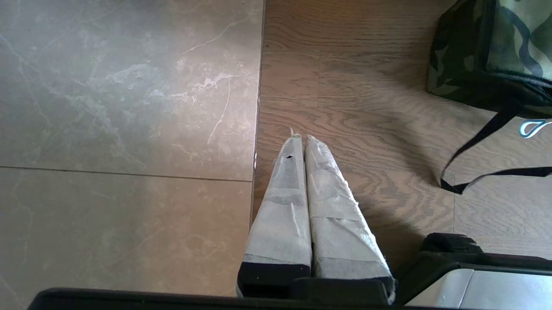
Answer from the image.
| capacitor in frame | no |
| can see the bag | yes |
